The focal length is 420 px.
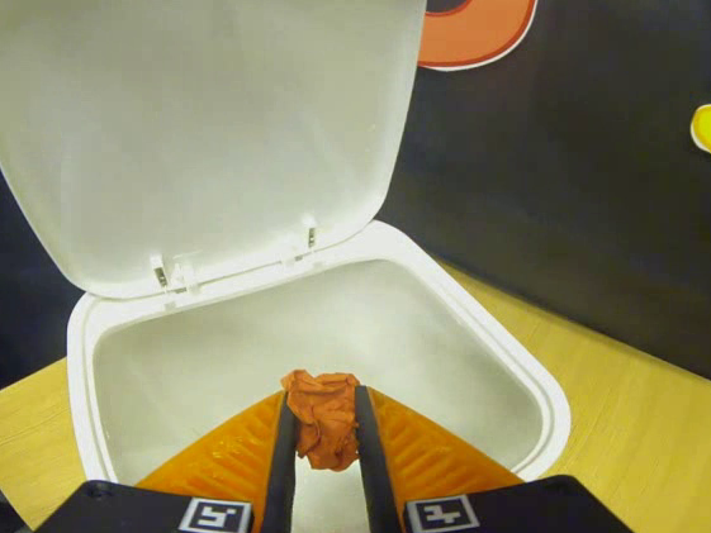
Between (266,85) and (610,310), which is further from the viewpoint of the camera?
(610,310)

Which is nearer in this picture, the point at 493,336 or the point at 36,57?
the point at 36,57

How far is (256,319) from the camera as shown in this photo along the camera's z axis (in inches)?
9.87

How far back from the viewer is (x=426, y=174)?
511 mm

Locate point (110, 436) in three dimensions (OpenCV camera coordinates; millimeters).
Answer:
(-119, 103, 161)

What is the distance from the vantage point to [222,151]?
0.169 meters

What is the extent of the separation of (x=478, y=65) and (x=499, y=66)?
0.083 feet

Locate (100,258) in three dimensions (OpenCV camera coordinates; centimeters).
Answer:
(-12.8, 0.0, 17.7)

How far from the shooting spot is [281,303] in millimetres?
250

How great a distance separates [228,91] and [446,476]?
175 millimetres

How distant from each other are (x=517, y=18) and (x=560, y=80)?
85mm

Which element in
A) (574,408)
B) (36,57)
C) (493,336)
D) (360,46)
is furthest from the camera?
(574,408)

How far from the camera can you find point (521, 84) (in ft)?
1.166

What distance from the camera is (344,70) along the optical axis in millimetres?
166

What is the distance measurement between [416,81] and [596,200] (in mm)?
260

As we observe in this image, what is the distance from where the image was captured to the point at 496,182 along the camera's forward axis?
0.453 m

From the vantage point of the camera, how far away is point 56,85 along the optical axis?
0.353 ft
